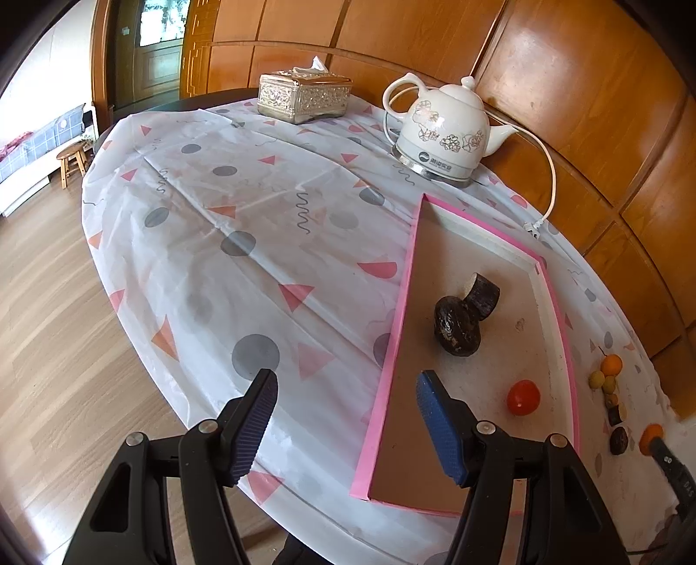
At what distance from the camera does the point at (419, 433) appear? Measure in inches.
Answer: Around 5.9 in.
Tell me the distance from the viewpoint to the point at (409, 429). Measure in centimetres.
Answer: Around 14.9 cm.
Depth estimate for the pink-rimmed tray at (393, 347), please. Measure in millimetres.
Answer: Around 153 mm.
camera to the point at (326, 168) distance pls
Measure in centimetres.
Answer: Around 30.2 cm.
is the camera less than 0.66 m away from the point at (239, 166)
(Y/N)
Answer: Y.
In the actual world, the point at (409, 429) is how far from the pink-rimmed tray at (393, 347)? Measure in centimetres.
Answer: Around 5.3 cm.
